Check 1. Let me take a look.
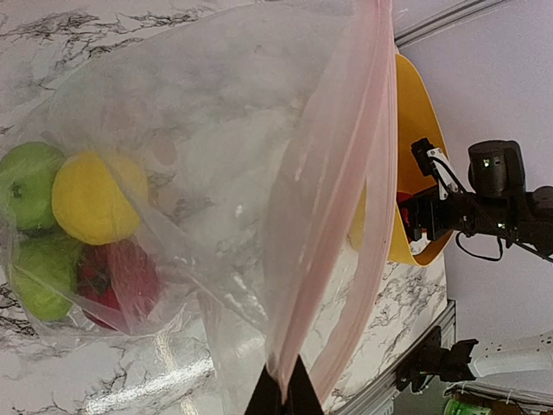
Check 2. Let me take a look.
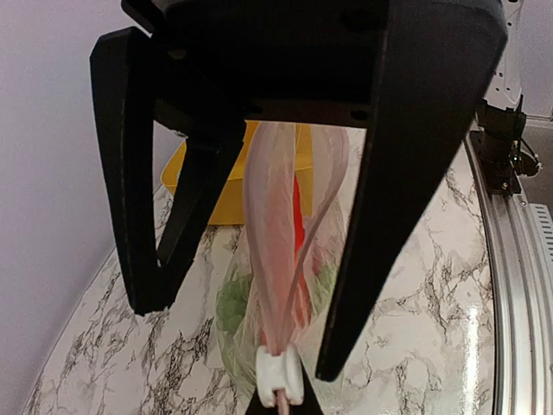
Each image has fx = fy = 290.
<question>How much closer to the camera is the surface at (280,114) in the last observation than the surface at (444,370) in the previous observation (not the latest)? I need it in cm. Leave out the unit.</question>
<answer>38.2</answer>
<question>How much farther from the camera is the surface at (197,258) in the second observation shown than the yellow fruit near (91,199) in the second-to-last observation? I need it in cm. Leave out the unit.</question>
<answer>29.3</answer>
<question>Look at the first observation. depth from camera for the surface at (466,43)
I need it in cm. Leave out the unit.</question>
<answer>52.0</answer>
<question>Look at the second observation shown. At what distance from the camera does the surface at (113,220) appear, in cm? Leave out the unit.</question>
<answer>6.9</answer>
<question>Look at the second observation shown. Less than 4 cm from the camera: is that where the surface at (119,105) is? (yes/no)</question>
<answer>No.</answer>
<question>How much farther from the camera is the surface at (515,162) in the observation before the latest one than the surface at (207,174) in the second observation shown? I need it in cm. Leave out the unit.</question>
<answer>17.1</answer>
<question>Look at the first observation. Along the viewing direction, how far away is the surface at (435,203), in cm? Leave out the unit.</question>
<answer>37.9</answer>
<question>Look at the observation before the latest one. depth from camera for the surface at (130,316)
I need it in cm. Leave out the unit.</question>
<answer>25.2</answer>
